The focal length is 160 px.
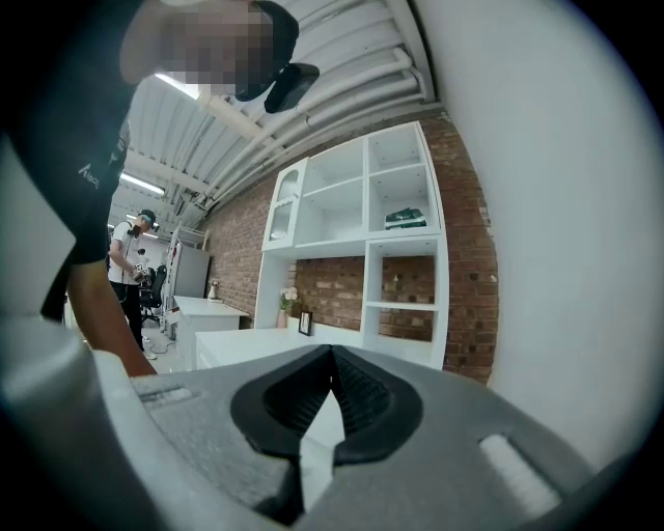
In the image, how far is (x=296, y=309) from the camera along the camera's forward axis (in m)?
1.102

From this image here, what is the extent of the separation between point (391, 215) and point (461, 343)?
0.730m

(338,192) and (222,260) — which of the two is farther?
(222,260)

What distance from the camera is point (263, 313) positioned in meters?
0.995

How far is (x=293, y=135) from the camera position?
1.351 metres

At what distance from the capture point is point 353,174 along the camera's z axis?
1070mm

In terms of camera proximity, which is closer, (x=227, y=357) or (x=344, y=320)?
(x=227, y=357)

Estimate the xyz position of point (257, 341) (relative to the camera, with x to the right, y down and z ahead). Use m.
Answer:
(-0.385, 0.397, 0.722)

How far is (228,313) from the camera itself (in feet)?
4.438

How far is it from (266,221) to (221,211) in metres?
2.005

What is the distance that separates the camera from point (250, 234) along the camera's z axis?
6.035 feet

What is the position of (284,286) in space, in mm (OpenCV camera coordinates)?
(-366, 167, 1180)

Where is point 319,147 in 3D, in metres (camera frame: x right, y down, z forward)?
(-0.145, -1.311, 1.504)

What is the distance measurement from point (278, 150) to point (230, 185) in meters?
1.154

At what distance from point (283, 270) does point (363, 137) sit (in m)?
1.053

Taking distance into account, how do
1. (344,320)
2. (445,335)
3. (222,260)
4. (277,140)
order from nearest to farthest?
(445,335)
(344,320)
(277,140)
(222,260)

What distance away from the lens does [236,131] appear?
1423 mm

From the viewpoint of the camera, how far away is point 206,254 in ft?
7.791

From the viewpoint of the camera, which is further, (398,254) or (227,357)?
(398,254)

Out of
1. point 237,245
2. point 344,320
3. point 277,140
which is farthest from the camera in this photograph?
point 237,245

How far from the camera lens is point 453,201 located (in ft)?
2.465

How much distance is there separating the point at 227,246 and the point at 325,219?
1.915m

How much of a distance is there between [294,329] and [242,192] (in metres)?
2.524
